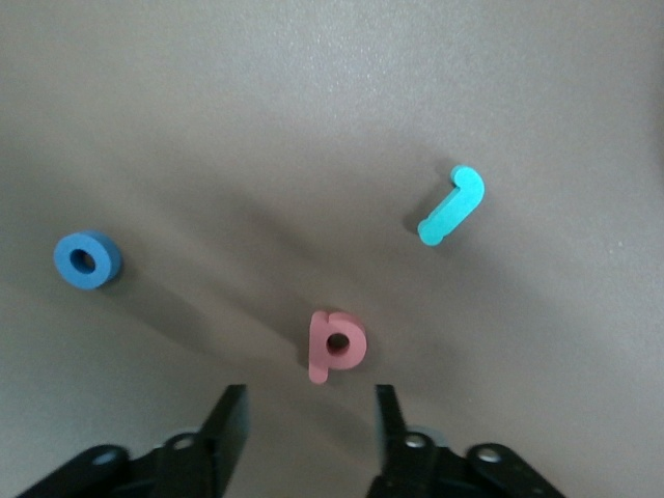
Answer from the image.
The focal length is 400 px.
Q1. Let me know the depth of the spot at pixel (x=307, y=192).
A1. 16.3 cm.

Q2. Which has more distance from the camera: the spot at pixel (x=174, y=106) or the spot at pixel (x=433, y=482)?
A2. The spot at pixel (x=174, y=106).

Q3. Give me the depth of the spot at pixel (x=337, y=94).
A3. 15.1 cm.

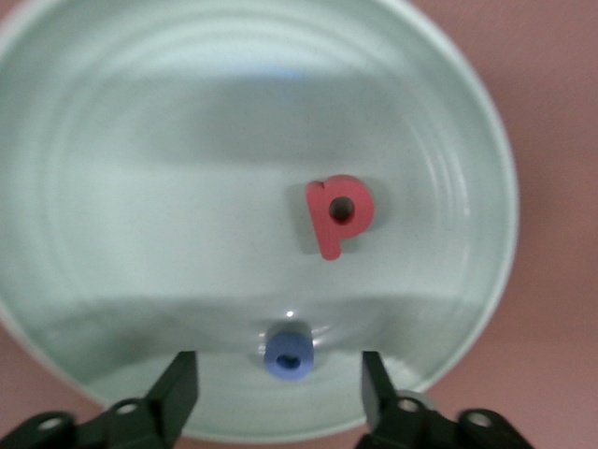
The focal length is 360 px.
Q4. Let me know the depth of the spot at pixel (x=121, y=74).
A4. 12.0 cm.

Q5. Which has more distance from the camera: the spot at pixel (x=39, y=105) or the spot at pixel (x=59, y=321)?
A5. The spot at pixel (x=59, y=321).

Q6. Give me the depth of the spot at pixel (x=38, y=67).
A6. 10.9 cm.

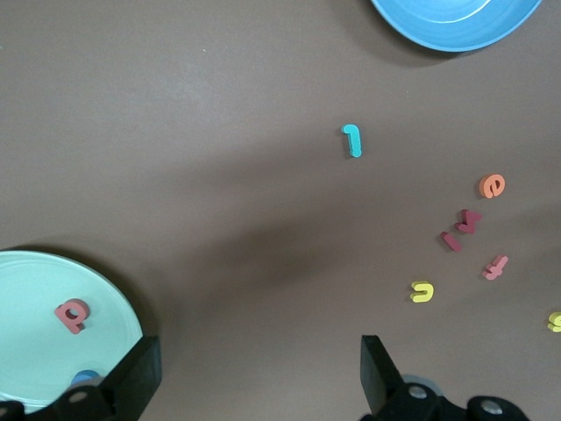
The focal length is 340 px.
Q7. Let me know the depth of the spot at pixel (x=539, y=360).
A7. 45.0 cm.

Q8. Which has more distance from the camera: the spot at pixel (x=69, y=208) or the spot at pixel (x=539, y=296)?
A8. The spot at pixel (x=539, y=296).

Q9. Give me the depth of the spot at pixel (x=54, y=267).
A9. 31.5 cm.

